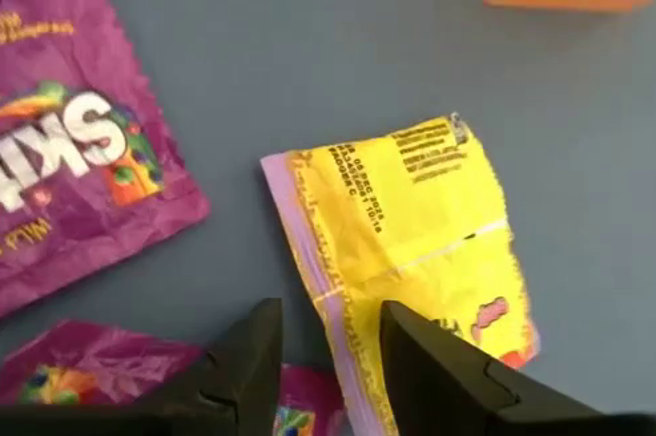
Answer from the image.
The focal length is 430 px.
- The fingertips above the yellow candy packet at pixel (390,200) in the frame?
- no
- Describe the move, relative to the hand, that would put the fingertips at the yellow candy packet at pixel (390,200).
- right 0.015 metres, up 0.025 metres, forward 0.017 metres
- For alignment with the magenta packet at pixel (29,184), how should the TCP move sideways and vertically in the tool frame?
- left 0.063 metres, up 0.036 metres
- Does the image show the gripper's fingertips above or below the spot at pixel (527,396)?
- above
